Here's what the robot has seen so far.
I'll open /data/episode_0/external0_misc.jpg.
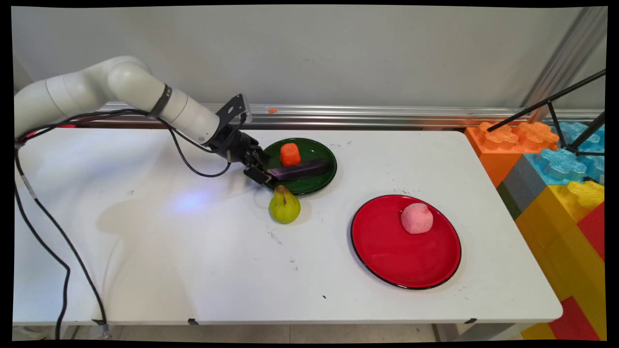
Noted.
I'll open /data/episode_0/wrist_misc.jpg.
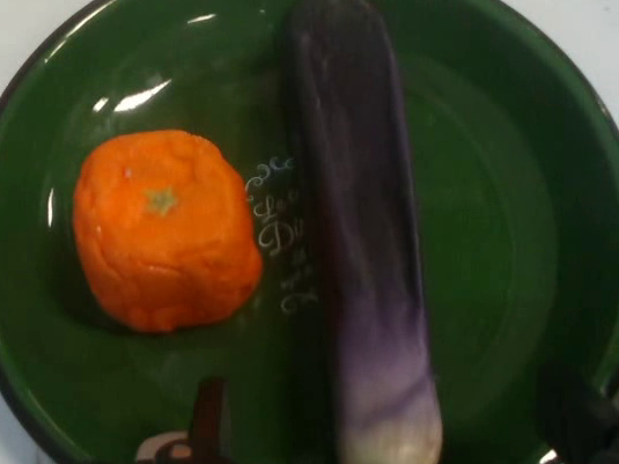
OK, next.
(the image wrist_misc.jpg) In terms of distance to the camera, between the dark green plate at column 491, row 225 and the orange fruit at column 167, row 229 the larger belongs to the dark green plate.
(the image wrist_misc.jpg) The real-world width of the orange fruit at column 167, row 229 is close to 0.06 m.
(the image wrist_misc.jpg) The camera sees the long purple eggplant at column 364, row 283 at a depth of 0.21 m.
